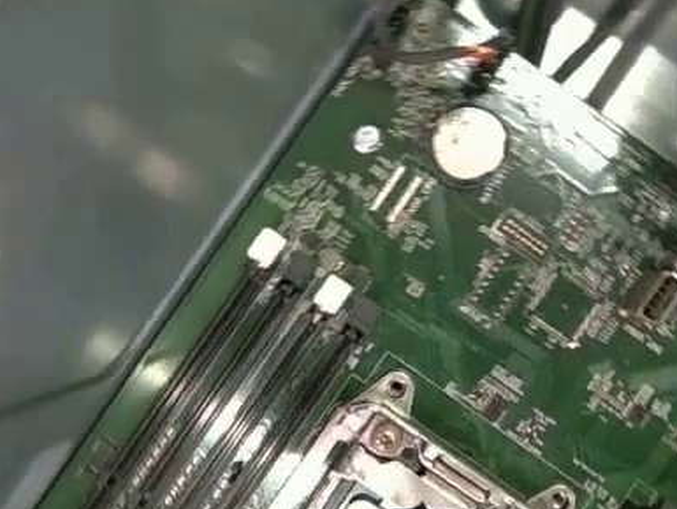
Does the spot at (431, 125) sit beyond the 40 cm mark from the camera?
no
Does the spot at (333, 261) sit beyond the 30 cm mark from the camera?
no
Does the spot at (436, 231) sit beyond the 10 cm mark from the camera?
yes
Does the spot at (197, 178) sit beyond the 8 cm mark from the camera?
yes
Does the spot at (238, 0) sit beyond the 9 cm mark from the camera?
yes
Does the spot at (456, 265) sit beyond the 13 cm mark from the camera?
yes
